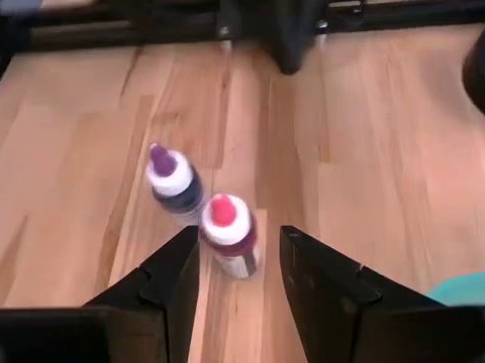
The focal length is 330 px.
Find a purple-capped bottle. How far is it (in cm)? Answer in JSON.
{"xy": [173, 176], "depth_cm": 20.8}
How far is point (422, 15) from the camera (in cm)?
34.4
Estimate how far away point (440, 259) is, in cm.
24.7
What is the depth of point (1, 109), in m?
0.402
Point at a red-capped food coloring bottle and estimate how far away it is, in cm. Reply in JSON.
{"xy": [229, 236], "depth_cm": 18.8}
